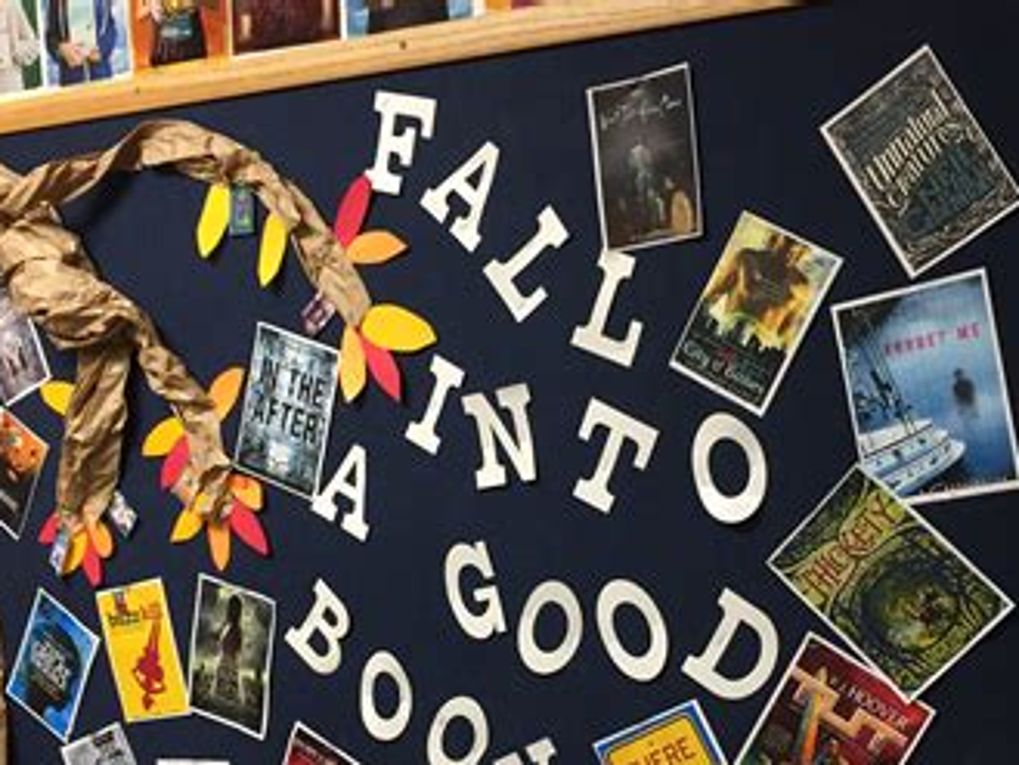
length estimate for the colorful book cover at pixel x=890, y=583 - 0.21 metres
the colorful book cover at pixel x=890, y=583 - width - 0.15 metres
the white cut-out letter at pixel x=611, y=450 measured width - 0.08 metres
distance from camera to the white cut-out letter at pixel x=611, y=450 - 2.24 metres
